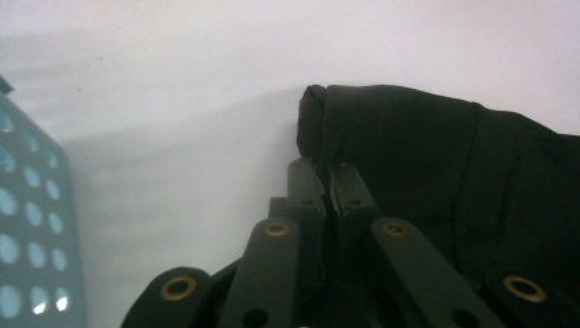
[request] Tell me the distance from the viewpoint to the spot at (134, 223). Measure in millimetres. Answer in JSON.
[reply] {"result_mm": 147}
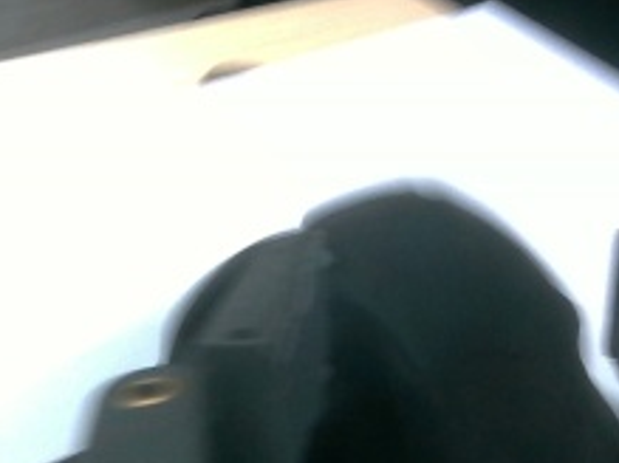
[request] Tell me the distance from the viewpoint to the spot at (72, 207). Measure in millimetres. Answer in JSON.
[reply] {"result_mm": 305}
